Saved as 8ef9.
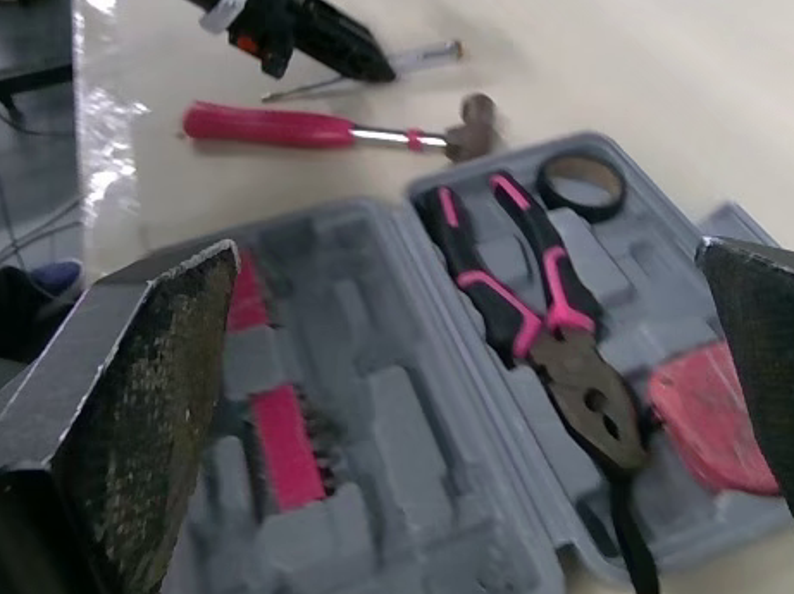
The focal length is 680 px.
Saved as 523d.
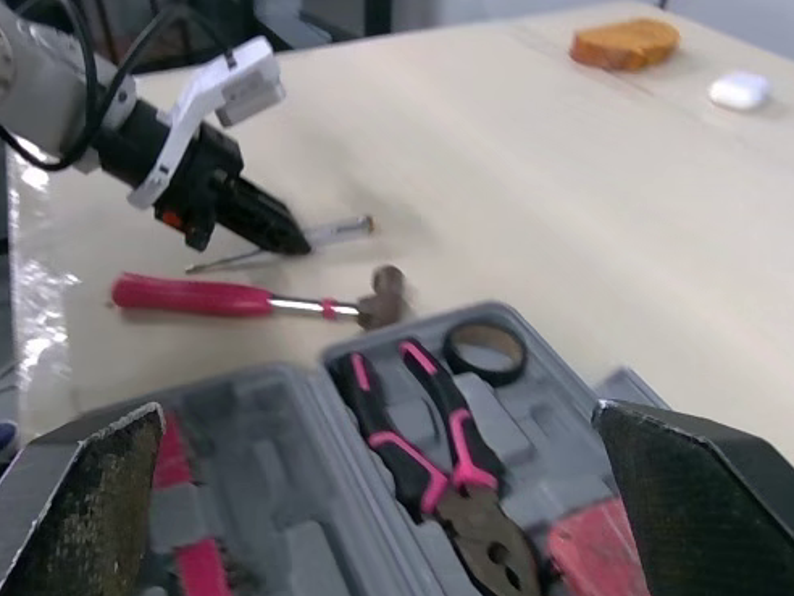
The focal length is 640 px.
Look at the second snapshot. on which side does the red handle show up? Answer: Left
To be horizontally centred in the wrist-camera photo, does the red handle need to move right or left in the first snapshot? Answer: Right
